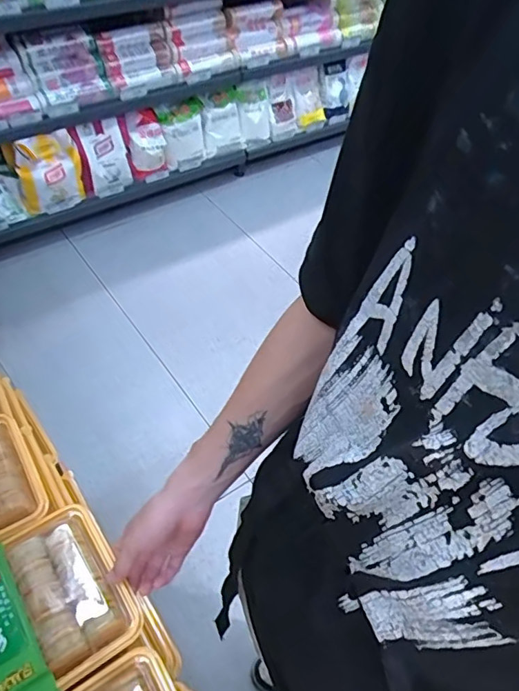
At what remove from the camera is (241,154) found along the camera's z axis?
78.83 inches

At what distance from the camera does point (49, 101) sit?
145.1cm

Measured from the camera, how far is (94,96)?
153.8 cm

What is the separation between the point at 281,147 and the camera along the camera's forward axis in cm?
210.4

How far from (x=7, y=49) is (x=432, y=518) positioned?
4.783 feet

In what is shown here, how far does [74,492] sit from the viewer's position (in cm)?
75.3

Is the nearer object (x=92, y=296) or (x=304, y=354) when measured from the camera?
(x=304, y=354)

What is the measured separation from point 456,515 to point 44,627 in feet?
1.37

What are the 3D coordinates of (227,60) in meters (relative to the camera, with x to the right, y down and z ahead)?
(-0.105, -0.944, 1.762)

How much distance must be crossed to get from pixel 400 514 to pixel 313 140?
2139 mm

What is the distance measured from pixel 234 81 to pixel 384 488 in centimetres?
183.8

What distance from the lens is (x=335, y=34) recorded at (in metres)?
1.97

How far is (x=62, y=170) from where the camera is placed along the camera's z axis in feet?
5.35

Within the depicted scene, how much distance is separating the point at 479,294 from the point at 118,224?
5.912 feet

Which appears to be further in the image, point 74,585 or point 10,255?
point 10,255

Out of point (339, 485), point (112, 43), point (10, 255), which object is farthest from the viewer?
point (10, 255)

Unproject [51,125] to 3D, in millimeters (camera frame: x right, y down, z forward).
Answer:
(-595, -626, 1518)

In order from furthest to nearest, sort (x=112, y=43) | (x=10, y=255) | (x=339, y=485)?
(x=10, y=255), (x=112, y=43), (x=339, y=485)

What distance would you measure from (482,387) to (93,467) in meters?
1.24

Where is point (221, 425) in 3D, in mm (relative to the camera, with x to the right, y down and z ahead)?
(-34, 73, 463)

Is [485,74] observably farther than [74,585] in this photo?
No

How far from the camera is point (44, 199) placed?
1694 millimetres

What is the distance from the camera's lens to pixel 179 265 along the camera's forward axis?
182.7cm
